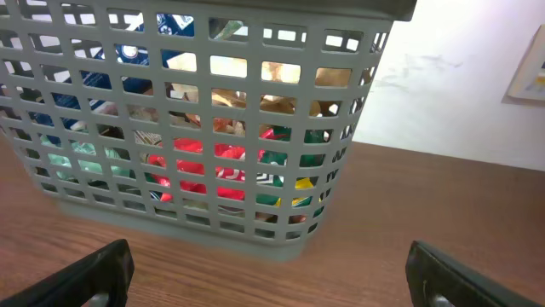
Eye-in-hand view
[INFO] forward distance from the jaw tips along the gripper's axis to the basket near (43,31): 13.5 centimeters
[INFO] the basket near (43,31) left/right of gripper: left
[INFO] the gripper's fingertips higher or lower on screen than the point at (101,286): higher
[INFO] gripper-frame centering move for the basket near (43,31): 15.8 centimeters left and 6.9 centimeters up
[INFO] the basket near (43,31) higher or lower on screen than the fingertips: higher
